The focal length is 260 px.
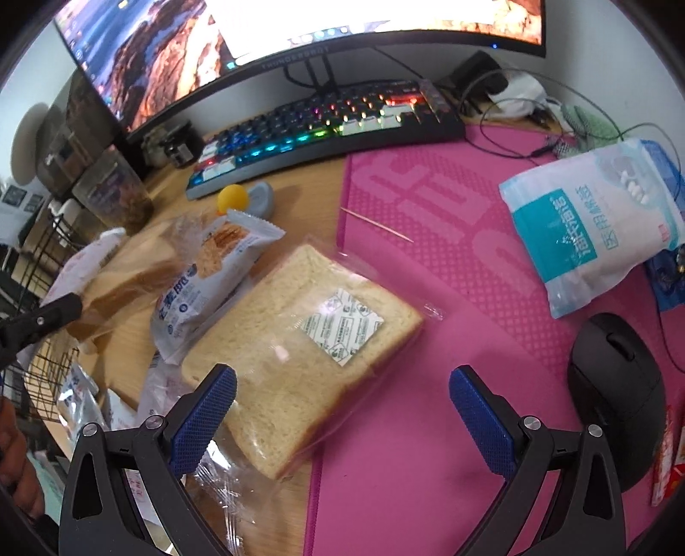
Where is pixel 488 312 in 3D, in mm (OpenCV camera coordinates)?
(83, 14, 132)

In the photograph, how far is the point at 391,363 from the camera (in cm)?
12.3

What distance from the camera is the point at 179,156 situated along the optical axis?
31.7cm

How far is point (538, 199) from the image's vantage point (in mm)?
128

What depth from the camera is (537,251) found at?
0.419 ft

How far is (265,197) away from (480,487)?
0.816 ft

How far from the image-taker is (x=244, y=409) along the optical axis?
0.110 metres

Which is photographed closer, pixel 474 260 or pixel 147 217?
pixel 474 260

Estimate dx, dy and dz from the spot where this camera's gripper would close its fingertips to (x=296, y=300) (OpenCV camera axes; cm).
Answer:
(-2.5, -3.0, 0.6)

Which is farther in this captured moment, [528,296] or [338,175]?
[338,175]

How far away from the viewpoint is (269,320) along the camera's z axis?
131 millimetres

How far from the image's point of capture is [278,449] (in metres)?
0.101

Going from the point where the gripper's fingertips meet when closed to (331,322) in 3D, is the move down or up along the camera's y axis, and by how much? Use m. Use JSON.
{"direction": "up", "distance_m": 0.020}

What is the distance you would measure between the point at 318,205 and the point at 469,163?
0.137 metres

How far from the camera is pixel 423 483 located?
0.322 ft

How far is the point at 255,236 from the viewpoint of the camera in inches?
6.24

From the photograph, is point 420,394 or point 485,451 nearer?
point 485,451

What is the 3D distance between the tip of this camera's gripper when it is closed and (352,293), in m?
0.034

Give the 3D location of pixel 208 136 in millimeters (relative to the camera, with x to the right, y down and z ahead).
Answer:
(-252, -284, 391)

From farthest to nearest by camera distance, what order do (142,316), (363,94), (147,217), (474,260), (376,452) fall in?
(147,217) → (363,94) → (142,316) → (474,260) → (376,452)

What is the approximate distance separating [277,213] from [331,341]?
0.139 meters

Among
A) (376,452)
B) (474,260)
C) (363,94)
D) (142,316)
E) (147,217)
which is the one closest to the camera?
(376,452)

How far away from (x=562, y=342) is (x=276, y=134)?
12.12 inches

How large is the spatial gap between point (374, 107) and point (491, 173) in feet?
0.434

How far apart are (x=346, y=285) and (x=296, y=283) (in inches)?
1.08

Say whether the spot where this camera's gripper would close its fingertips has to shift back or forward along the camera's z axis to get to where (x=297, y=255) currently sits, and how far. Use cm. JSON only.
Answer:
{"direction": "forward", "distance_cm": 2.3}

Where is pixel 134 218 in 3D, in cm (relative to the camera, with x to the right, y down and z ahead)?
(-28.2, -9.4, 26.8)
